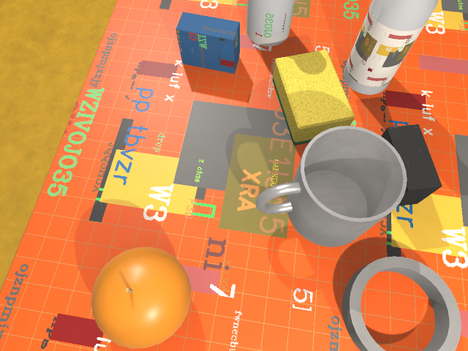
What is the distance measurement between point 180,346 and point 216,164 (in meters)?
0.185

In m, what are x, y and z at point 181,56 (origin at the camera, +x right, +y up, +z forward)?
(-0.065, 0.147, 0.441)

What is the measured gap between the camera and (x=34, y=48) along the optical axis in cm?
151.4

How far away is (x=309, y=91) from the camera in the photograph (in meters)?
0.390

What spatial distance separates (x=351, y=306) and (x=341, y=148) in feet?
0.473

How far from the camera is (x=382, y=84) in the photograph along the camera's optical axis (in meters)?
0.418

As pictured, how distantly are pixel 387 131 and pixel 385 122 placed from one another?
68 mm

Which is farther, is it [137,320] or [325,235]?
[325,235]

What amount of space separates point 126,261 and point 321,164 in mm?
215

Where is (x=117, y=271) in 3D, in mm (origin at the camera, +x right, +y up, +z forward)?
(-92, -76, 282)

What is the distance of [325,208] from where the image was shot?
281mm

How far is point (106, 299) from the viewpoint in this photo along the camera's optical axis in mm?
273

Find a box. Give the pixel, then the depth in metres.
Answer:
(208, 42), 0.407 metres

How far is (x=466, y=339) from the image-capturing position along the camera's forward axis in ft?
1.068

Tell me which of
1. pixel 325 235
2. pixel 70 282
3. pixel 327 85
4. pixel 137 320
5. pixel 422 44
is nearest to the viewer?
pixel 137 320

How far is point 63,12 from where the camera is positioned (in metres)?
1.597

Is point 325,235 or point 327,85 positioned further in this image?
point 327,85

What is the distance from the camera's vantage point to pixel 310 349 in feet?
1.061
